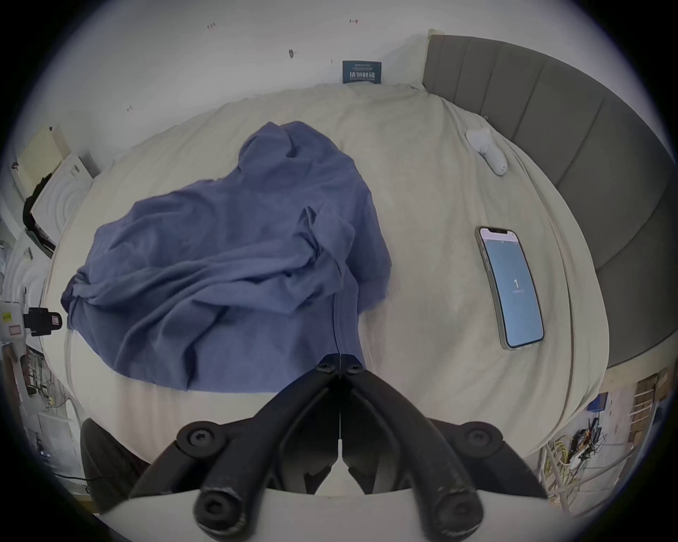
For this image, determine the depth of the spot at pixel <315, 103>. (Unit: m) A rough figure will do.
0.40
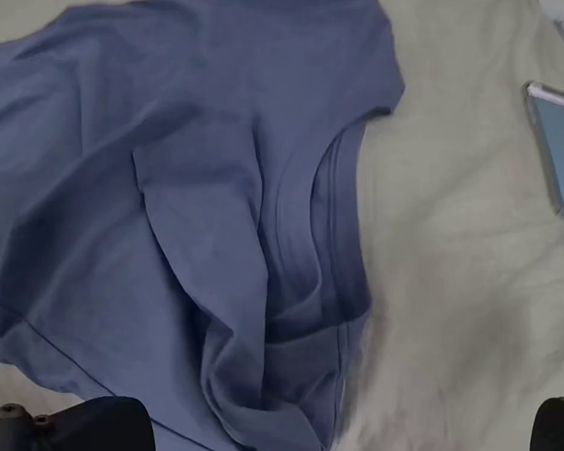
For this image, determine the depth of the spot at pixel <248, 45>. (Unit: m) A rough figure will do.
0.28
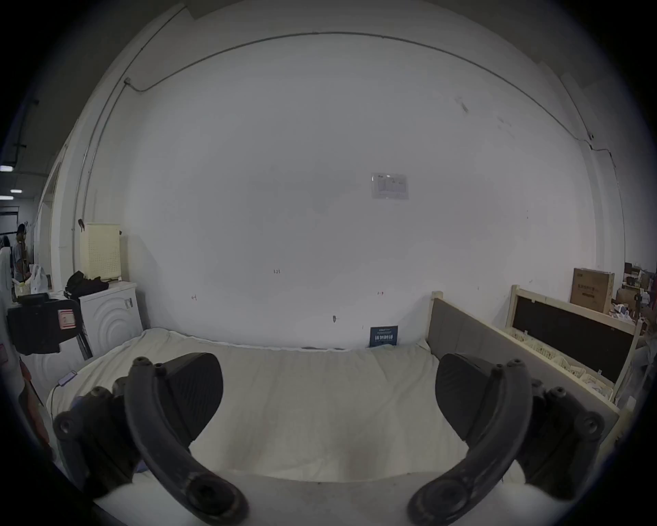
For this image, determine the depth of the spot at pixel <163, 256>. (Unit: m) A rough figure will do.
1.12
